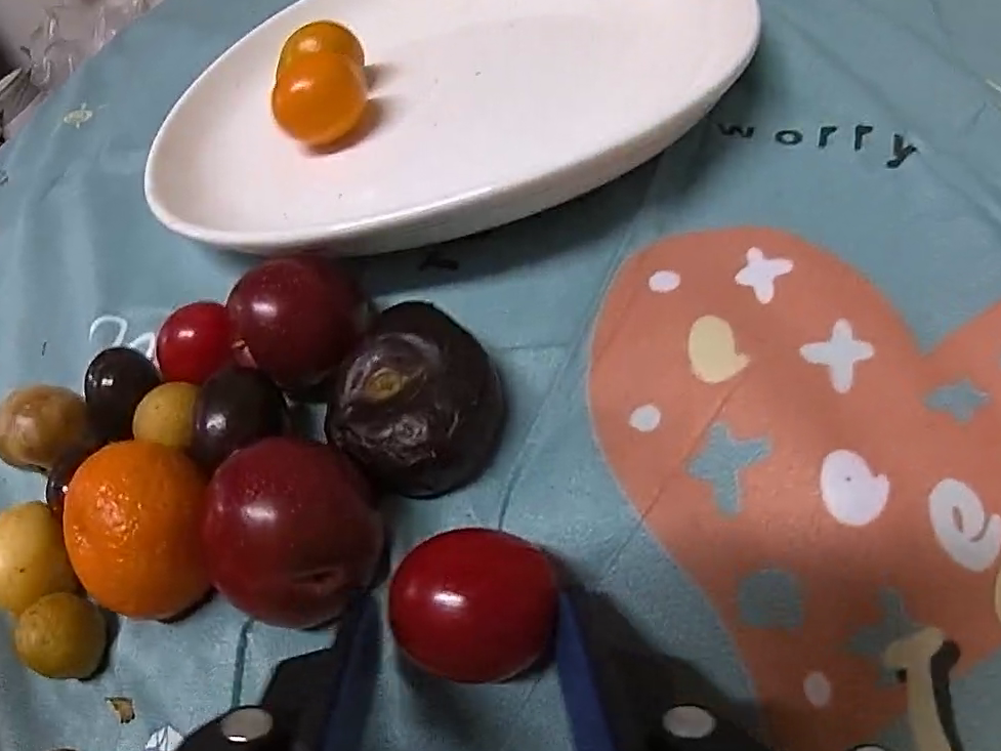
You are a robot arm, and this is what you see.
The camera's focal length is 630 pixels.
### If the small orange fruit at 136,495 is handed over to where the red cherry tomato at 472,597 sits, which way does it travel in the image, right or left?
right

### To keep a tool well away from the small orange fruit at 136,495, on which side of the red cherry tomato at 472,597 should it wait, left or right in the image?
right

